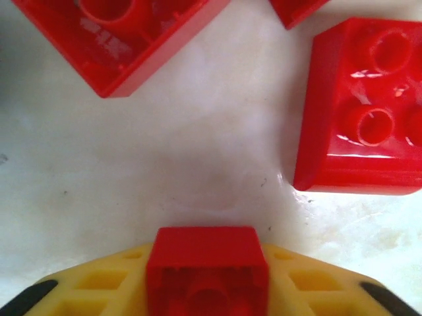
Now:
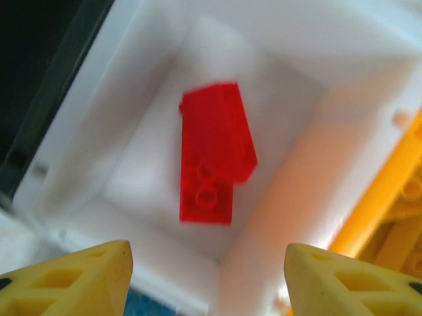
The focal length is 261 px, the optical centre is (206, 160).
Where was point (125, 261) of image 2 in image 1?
on the gripper
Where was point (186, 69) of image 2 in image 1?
out of view
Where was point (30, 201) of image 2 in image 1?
out of view
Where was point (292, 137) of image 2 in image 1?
out of view
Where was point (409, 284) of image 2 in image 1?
on the gripper
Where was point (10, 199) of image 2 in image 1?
out of view
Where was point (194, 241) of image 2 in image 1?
out of view
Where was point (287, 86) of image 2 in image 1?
out of view
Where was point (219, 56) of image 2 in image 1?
out of view
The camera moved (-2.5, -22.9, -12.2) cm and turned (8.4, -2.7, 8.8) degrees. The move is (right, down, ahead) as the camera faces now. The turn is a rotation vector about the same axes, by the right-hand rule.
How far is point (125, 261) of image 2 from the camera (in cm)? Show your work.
Match in image 1: it moves with the camera, so can't triangulate
Depth: about 8.7 cm
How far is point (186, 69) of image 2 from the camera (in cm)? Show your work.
Match in image 1: out of view, so can't triangulate
Depth: about 17.1 cm
